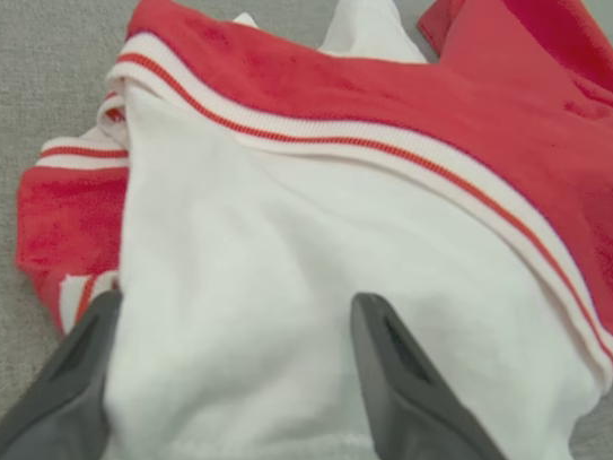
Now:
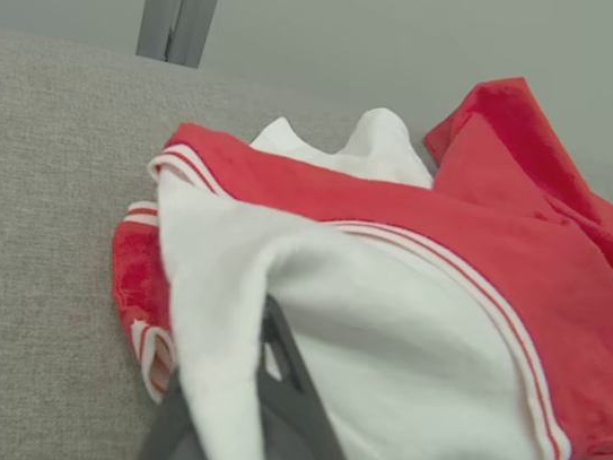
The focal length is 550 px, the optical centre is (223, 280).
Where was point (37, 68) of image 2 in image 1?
out of view
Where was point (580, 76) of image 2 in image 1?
out of view
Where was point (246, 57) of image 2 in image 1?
out of view
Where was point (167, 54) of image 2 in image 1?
out of view
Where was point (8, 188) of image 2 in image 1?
out of view
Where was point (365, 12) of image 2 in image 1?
out of view
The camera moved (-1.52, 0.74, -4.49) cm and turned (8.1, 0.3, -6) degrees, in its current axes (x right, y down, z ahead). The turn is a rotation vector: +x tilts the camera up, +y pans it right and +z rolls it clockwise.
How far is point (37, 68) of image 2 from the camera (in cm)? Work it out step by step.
In image 1: out of view, so can't triangulate
Depth: about 28.3 cm
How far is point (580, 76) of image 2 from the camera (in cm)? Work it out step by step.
In image 1: out of view, so can't triangulate
Depth: about 78.0 cm
